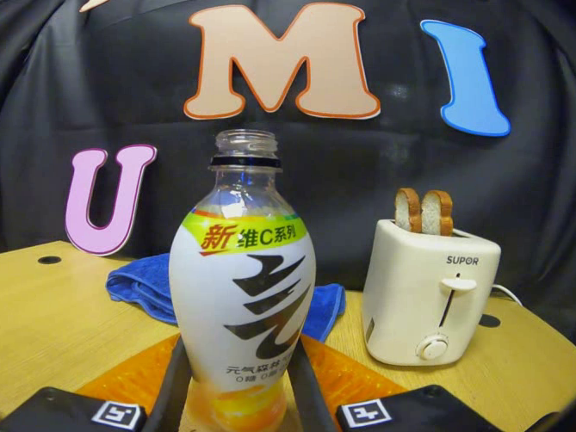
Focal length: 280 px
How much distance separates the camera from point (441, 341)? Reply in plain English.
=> Looks like 18.9 centimetres.
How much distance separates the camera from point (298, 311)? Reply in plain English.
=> Looks like 9.0 centimetres.
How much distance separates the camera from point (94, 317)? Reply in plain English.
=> Looks like 24.7 centimetres.
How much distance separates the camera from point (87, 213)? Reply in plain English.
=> Looks like 49.4 centimetres.
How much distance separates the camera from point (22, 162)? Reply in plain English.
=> Looks like 48.3 centimetres.
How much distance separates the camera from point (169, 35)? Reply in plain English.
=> Looks like 43.1 centimetres.
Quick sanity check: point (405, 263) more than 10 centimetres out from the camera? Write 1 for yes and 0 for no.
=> 1
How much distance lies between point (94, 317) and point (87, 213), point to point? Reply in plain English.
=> Roughly 36.0 centimetres.
